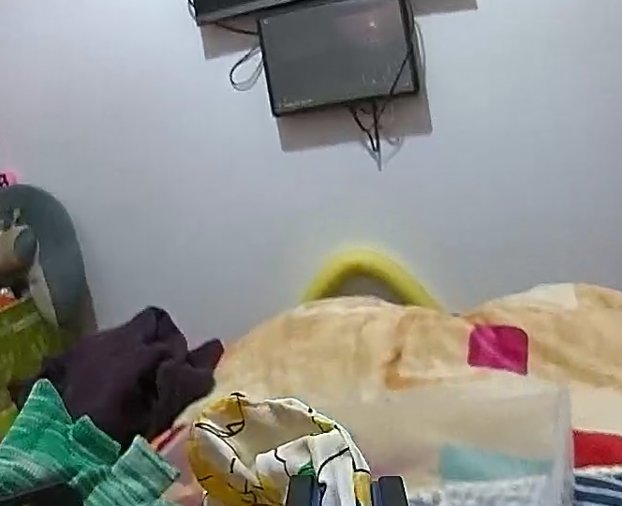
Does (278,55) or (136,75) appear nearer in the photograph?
(278,55)

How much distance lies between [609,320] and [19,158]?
1.857m

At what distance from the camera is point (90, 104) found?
173.0 centimetres

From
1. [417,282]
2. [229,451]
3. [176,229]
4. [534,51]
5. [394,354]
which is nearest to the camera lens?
[229,451]

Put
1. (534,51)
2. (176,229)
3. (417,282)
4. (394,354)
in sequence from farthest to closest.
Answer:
(176,229)
(417,282)
(534,51)
(394,354)

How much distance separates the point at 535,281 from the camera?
1.525 m

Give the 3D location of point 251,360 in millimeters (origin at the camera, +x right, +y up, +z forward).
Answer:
(-93, -165, 885)

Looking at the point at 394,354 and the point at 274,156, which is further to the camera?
the point at 274,156

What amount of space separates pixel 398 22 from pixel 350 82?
0.668 ft

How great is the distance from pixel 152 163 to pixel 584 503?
5.353 ft

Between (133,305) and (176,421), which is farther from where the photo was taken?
(133,305)

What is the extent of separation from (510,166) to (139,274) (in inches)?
46.07

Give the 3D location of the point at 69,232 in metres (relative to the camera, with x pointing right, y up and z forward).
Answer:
(-0.774, 0.087, 1.762)

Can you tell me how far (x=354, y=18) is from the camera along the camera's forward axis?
141.6 centimetres

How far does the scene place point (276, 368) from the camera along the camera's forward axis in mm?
842

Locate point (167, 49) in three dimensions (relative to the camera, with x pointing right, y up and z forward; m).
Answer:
(-0.427, 0.622, 1.632)

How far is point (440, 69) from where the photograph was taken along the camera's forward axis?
4.807 feet

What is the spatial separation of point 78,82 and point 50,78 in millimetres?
125

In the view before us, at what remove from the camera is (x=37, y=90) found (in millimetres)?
1766

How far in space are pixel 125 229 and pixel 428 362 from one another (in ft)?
4.252

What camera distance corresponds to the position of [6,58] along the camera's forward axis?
1.770m

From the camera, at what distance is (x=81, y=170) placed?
1.787 meters

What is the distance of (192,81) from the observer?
1638mm
